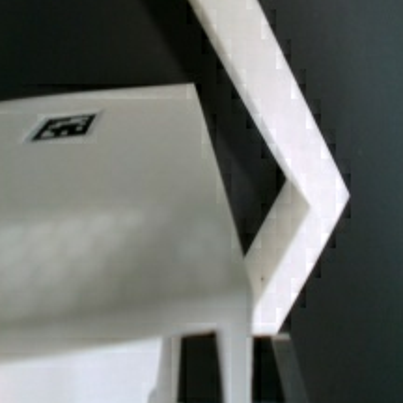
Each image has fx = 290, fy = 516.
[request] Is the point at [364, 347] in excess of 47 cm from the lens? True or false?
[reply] false
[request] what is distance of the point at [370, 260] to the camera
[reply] 23.5 cm
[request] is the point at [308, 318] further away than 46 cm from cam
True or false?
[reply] false
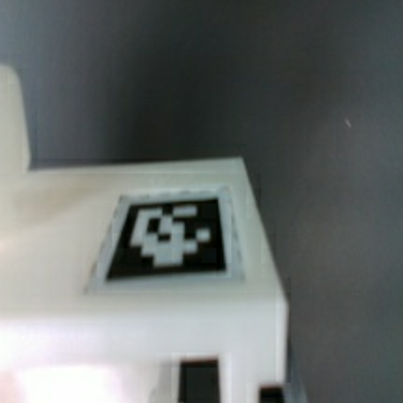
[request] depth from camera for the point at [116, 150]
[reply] 14.0 cm
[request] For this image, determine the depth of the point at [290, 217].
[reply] 15.1 cm
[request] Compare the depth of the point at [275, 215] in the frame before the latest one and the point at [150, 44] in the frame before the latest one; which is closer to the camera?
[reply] the point at [150, 44] in the frame before the latest one
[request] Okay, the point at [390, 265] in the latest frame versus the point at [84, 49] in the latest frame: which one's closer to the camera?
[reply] the point at [84, 49] in the latest frame
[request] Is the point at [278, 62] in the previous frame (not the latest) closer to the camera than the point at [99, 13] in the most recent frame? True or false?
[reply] false
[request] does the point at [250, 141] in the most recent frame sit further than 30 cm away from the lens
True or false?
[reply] false
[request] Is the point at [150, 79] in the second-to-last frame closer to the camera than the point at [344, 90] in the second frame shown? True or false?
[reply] false
